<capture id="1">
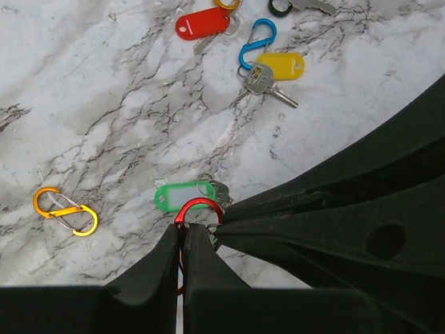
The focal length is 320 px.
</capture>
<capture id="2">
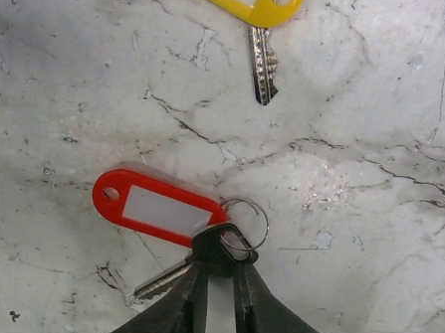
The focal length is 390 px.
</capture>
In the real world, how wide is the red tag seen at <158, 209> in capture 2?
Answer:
Side to side, the width of the red tag seen at <158, 209> in capture 2 is about 2.2 centimeters.
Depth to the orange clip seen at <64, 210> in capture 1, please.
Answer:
The orange clip seen at <64, 210> in capture 1 is at a depth of 23.3 centimeters.
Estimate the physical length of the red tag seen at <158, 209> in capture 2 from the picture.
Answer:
The estimated length of the red tag seen at <158, 209> in capture 2 is 4.5 centimeters.
